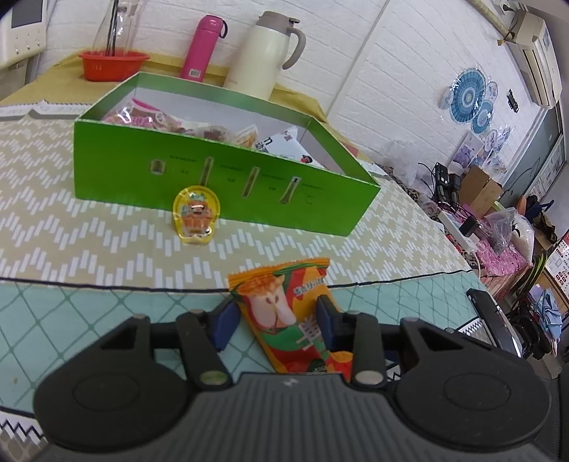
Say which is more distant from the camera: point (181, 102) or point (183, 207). Checking point (181, 102) against point (183, 207), the farther from the camera turns out to be point (181, 102).
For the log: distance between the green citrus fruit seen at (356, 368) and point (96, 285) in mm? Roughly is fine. The camera can't see the green citrus fruit from here.
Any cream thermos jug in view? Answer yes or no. Yes.
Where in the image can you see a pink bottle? (202, 46)
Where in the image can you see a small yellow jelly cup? (195, 216)
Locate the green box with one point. (221, 177)
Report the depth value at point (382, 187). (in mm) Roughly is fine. The distance between the camera and point (382, 187) comes out to 502 mm.
